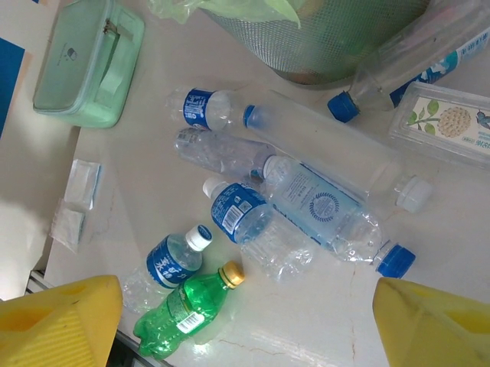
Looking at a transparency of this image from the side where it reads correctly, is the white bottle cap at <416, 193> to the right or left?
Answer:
Right.
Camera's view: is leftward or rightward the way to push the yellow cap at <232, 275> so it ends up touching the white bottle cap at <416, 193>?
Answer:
Rightward.
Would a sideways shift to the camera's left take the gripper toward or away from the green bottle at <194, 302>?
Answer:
Toward.
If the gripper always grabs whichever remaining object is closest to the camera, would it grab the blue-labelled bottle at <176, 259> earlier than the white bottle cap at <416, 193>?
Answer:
No.
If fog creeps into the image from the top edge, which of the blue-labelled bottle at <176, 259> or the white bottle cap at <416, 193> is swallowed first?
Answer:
The white bottle cap.
